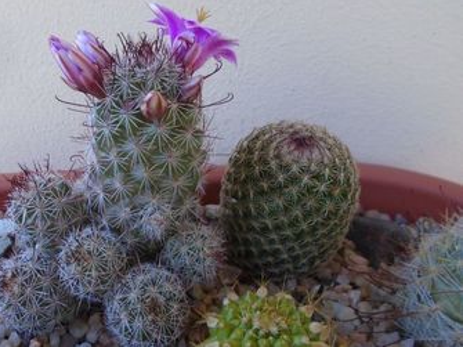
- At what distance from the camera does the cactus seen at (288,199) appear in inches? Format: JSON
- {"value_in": 14.1}
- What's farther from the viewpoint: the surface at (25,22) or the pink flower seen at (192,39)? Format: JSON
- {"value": "surface at (25,22)"}
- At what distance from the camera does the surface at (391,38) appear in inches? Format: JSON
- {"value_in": 16.3}
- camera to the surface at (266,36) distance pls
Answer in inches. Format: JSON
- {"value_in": 16.3}
